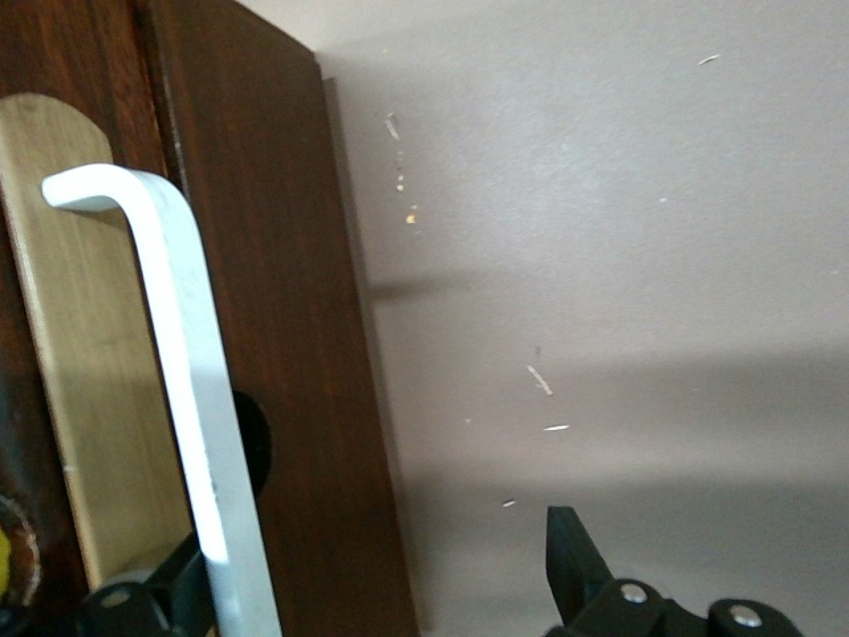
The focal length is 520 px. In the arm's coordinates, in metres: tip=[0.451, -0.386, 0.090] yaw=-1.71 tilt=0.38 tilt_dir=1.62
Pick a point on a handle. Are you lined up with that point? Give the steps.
Handle: pixel (200, 398)
Going straight down, the gripper lands at: (481, 418)
Offset right in the picture: about -0.024 m
Offset up in the picture: about 0.052 m
Picture right, in the arm's axes = (cos(yaw), sin(yaw)) = (cos(-1.71), sin(-1.71)) = (-0.139, -0.990)
Picture up, in the arm's axes = (-sin(yaw), cos(yaw)) = (0.990, -0.139)
Move = offset right * picture right + offset up * picture up = -0.024 * (-0.139, -0.990) + 0.052 * (0.990, -0.139) = (0.055, 0.017) m
Target = tip + move = (0.451, -0.386) + (0.055, 0.017) = (0.506, -0.369) m
Length of the move = sqrt(0.055^2 + 0.017^2) = 0.058 m
Lined up (within 0.02 m)? 0.058 >= 0.02, so no
